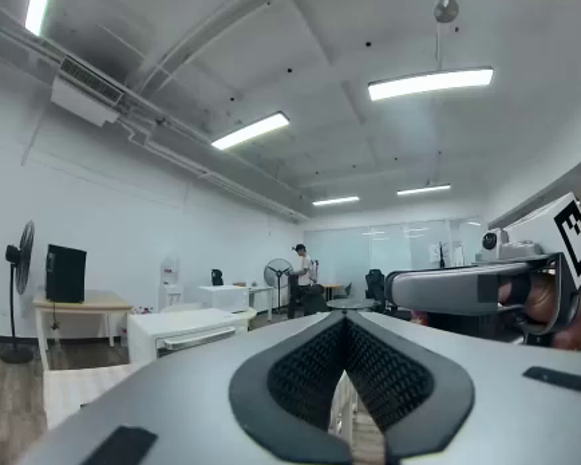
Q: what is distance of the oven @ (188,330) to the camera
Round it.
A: Roughly 67 centimetres
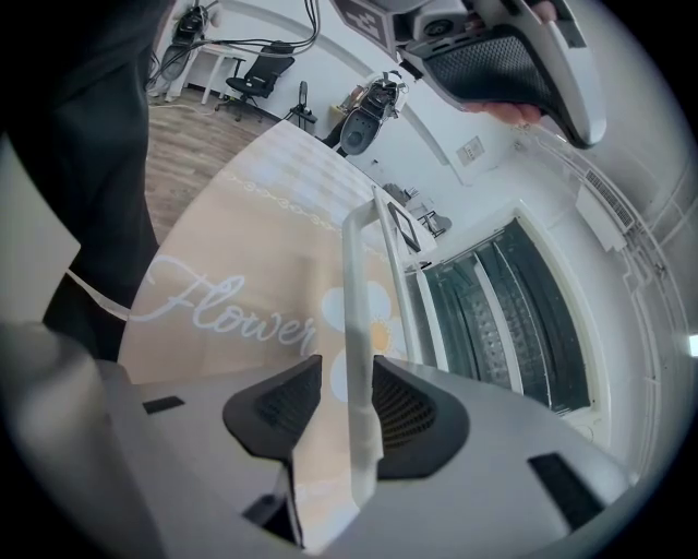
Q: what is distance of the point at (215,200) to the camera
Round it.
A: Roughly 14 centimetres
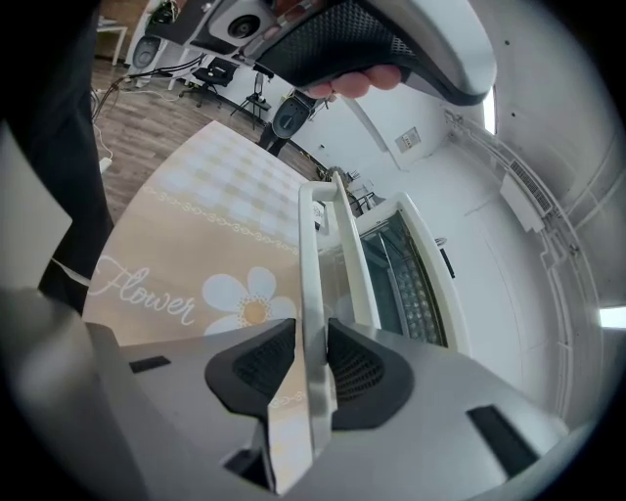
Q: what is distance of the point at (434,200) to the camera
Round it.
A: Roughly 249 centimetres
